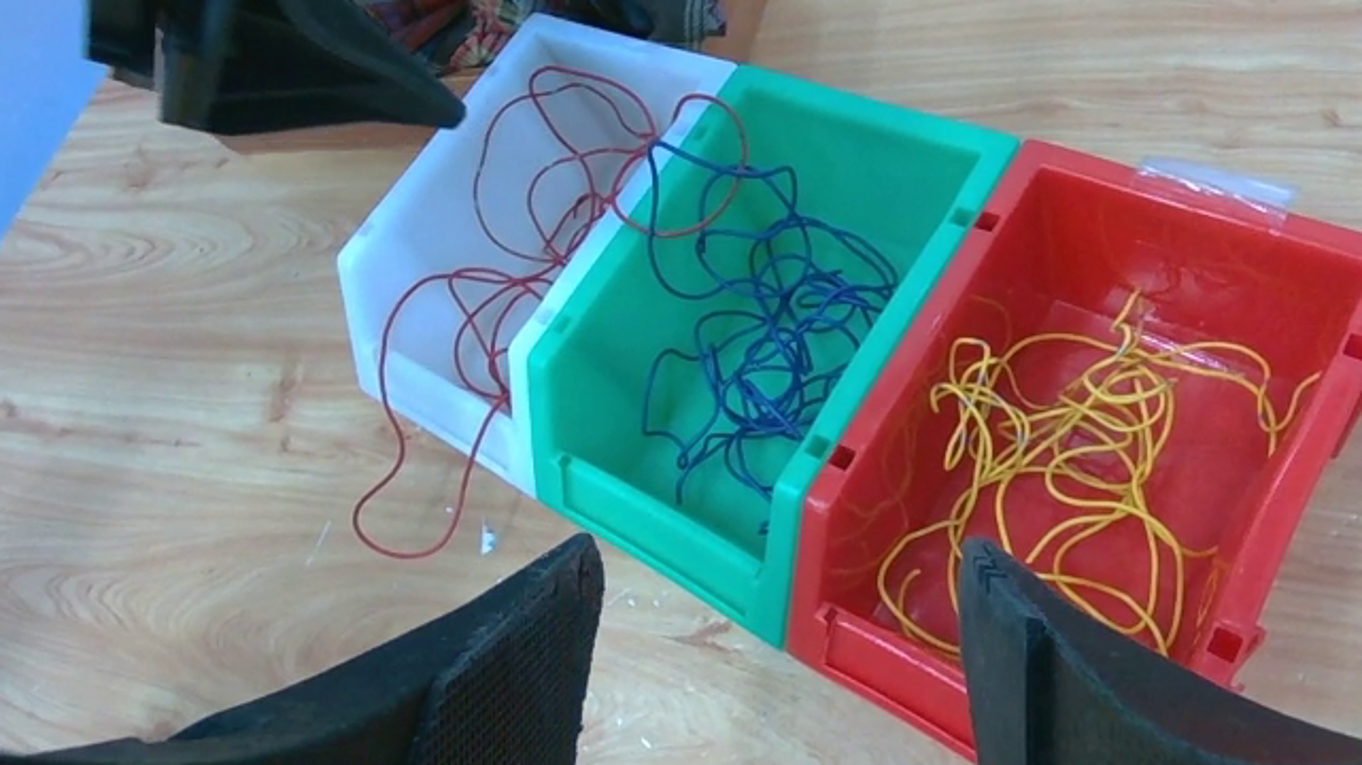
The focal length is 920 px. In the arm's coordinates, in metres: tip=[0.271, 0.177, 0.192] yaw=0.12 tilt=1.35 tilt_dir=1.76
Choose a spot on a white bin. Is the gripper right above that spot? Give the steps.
White bin: at (417, 241)
Spot straight below the gripper: (941, 719)
Offset right in the image ~ -0.211 m
Offset up in the image ~ 0.204 m
Image right, in the arm's axes = (cos(yaw), sin(yaw)) = (cos(0.12), sin(0.12)) = (0.993, 0.120)
Image up, in the arm's axes = (-sin(yaw), cos(yaw)) = (-0.120, 0.993)
Move = offset right * image right + offset up * image up = -0.211 * (0.993, 0.120) + 0.204 * (-0.120, 0.993) = (-0.234, 0.177) m
Target = tip + move = (0.271, 0.177) + (-0.234, 0.177) = (0.037, 0.354) m
Distance to move = sqrt((-0.234)**2 + 0.177**2) = 0.293 m
Lined up (within 0.02 m)? 0.293 >= 0.02, so no
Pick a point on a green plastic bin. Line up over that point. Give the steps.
Green plastic bin: at (897, 171)
Spot straight below the gripper: (941, 719)
Offset right in the image ~ 0.001 m
Offset up in the image ~ 0.188 m
Image right, in the arm's axes = (cos(yaw), sin(yaw)) = (cos(0.12), sin(0.12)) = (0.993, 0.120)
Image up, in the arm's axes = (-sin(yaw), cos(yaw)) = (-0.120, 0.993)
Move = offset right * image right + offset up * image up = 0.001 * (0.993, 0.120) + 0.188 * (-0.120, 0.993) = (-0.022, 0.187) m
Target = tip + move = (0.271, 0.177) + (-0.022, 0.187) = (0.249, 0.364) m
Distance to move = sqrt((-0.022)**2 + 0.187**2) = 0.188 m
Lined up already (within 0.02 m)? 0.188 >= 0.02, so no
